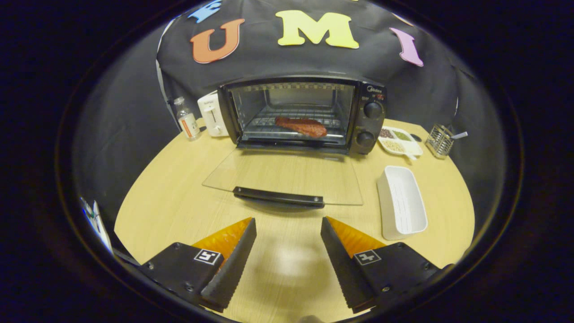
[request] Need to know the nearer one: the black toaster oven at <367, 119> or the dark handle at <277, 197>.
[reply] That would be the dark handle.
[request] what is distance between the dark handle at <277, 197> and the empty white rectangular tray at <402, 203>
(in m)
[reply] 0.230 metres or so.
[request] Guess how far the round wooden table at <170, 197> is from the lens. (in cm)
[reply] 23.6 centimetres from the camera.
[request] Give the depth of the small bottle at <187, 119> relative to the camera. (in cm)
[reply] Approximately 38.0 centimetres.
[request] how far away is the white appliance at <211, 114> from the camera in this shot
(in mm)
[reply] Roughly 355 millimetres from the viewpoint.
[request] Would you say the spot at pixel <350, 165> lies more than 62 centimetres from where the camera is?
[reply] no
